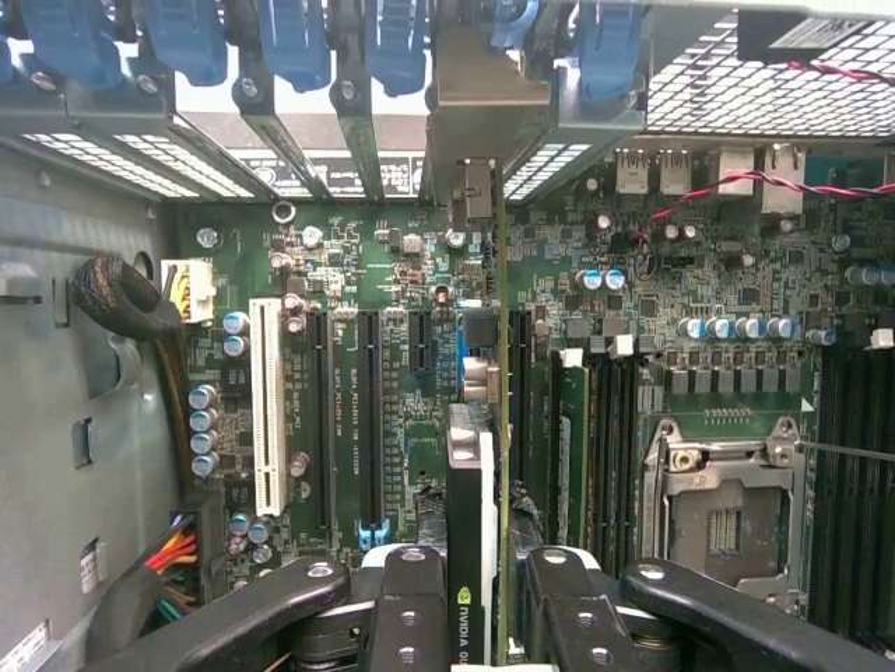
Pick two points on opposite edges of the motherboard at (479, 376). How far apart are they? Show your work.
Real size ≈ 27.4 cm
Edge pixels: (189, 364), (821, 392)
Apparent size = √((821 - 189)² + (392 - 364)²) = 633 px
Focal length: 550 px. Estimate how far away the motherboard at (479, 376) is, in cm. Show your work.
Depth = focal length × real size / apparent size = 550 × 27.4 / 633 = 23.8 cm
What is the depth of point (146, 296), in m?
0.182
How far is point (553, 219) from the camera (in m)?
0.230
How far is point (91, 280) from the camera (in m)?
0.158
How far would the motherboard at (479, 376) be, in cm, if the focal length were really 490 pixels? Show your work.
Depth = focal length × real size / apparent size = 490 × 27.4 / 633 = 21.2 cm
